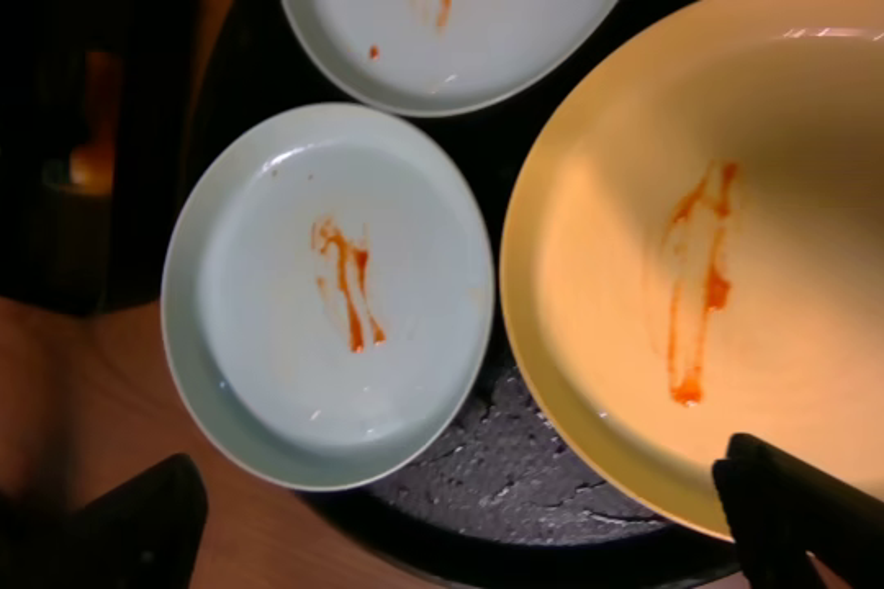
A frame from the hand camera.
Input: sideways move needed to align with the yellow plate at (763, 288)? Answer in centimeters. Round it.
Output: 11 centimeters right
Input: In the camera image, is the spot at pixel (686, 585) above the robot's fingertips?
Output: no
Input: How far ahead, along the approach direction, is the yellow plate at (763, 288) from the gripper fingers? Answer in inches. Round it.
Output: 4 inches
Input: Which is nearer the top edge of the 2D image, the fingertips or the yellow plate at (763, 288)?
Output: the yellow plate at (763, 288)
